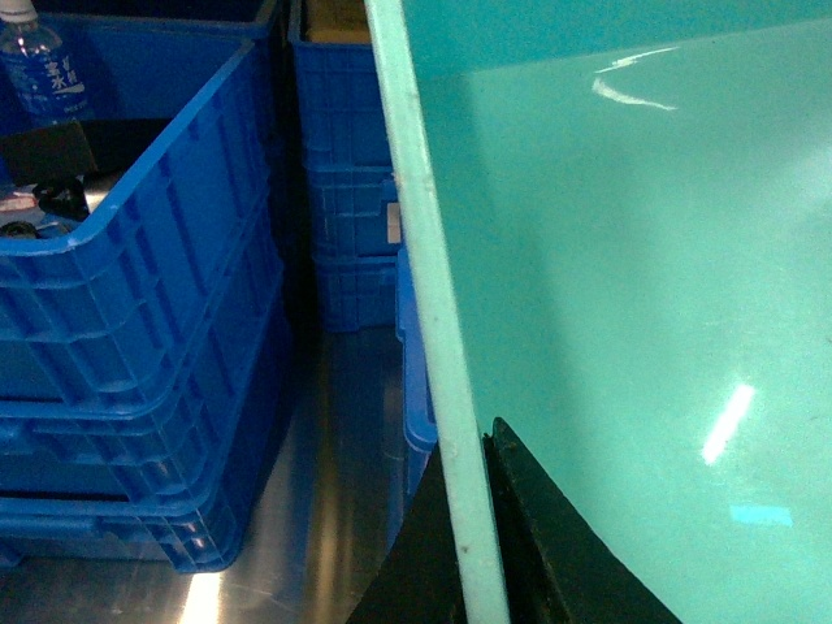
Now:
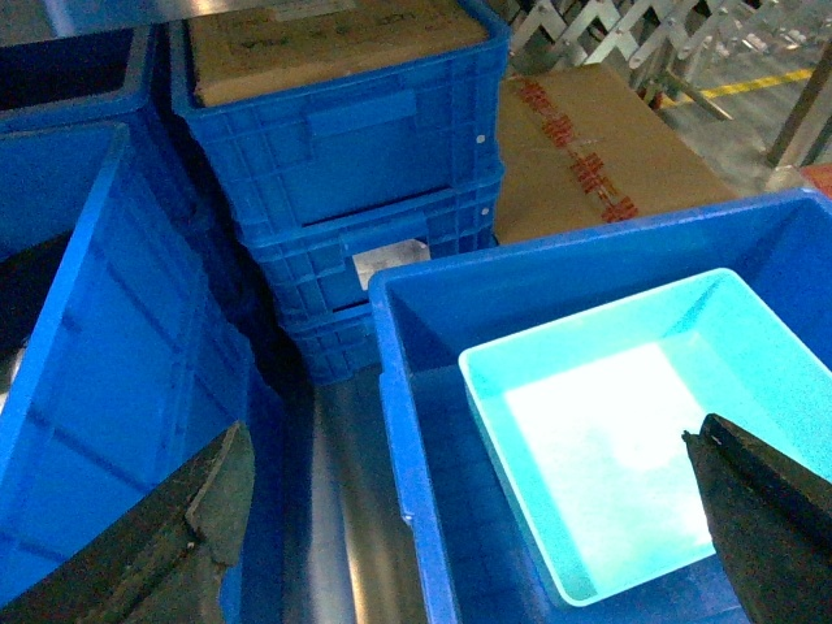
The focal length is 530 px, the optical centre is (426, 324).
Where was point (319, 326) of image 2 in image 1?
[344, 265]
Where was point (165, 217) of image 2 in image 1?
[255, 121]
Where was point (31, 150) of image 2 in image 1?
[177, 44]
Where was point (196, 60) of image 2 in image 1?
[311, 19]
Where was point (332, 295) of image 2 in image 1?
[361, 240]
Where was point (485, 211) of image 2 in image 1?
hidden
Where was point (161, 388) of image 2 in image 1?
[219, 228]
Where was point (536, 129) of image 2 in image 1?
hidden
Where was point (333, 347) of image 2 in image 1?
[350, 293]
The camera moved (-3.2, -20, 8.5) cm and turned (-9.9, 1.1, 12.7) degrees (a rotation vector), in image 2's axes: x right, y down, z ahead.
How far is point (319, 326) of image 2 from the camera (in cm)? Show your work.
Match in image 1: (344, 265)
Lens distortion: small
With the camera's turn undone = (344, 265) rotated by (9.9, -1.1, -12.7) degrees = (309, 192)
Parallax in y = 192 - 326 = -134 px
Pixels from centre = 192 - 324 = -132 px
Depth = (focal length * move down - pixels from centre * move ahead) / parallax = (530 * (-20) - (-132) * 8.5) / (-134) = (-10600 - (-1122)) / (-134) = -9478 / (-134) = 70.7 cm
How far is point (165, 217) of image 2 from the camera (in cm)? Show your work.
Match in image 1: (255, 121)
Lens distortion: small
With the camera's turn undone = (255, 121) rotated by (9.9, -1.1, -12.7) degrees = (175, 56)
Parallax in y = 56 - 217 = -161 px
Pixels from centre = 56 - 324 = -268 px
Depth = (focal length * move down - pixels from centre * move ahead) / parallax = (530 * (-20) - (-268) * 8.5) / (-161) = (-10600 - (-2278)) / (-161) = -8322 / (-161) = 51.7 cm
